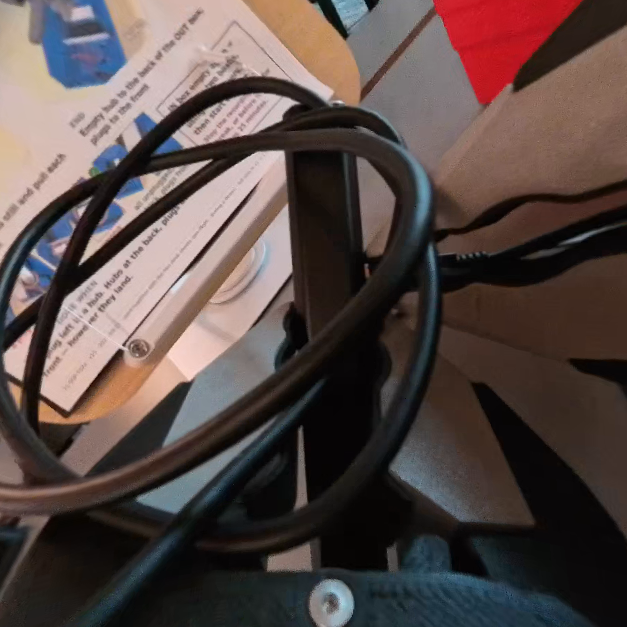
1. Is the surface at (616, 465) less than 100 mm from the camera? Return JSON.
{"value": false}
2. Guess how far the beige table seen at (615, 110) is from the lens. (Unit: millimetres) Return JSON.
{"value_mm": 66}
3. Camera-to-black USB hub seen at (318, 207) range in millimetres? Return JSON.
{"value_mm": 122}
